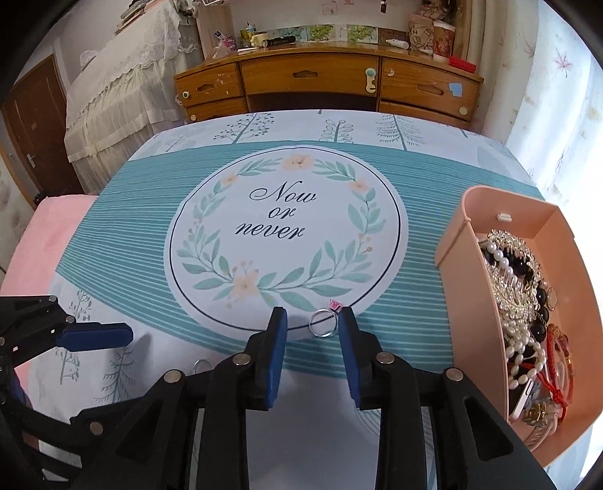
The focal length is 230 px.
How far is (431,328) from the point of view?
0.403ft

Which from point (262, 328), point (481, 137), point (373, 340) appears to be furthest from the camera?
point (481, 137)

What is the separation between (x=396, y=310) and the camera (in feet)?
0.43

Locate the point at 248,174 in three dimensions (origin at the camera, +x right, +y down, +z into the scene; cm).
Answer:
(-6.3, -8.6, 21.6)

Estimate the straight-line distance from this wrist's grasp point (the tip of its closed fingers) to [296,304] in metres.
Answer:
0.02

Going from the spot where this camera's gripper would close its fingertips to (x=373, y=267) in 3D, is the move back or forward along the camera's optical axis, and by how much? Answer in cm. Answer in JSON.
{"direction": "forward", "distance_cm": 1.9}

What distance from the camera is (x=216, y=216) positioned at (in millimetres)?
186

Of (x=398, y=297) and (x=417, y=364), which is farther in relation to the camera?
(x=398, y=297)

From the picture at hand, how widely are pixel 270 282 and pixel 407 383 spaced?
0.11m

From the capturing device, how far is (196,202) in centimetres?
20.0

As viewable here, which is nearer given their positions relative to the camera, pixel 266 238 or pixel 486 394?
pixel 486 394

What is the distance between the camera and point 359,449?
0.09m

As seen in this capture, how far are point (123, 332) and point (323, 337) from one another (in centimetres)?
13.4

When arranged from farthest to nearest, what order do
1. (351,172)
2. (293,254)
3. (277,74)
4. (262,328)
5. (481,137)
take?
(277,74), (481,137), (351,172), (293,254), (262,328)

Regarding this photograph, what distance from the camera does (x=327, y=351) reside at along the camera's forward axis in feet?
0.40

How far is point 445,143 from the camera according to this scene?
240mm

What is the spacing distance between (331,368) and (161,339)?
11.5 centimetres

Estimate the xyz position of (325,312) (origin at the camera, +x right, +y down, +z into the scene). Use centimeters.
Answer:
(0.8, 3.1, 13.5)

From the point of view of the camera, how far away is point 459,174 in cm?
20.2

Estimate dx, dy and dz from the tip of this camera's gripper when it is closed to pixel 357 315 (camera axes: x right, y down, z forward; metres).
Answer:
(0.026, -0.004, 0.003)

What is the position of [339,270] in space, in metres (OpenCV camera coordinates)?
(0.018, 0.007, 0.150)

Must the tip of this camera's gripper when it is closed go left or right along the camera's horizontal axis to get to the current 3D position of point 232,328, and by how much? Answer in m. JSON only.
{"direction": "left", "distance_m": 0.049}

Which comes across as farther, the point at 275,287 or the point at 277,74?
the point at 277,74

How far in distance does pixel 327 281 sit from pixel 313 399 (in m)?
0.07

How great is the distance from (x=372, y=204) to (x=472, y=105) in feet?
2.46

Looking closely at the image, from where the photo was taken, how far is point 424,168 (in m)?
0.21

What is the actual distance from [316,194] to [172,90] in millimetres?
1147
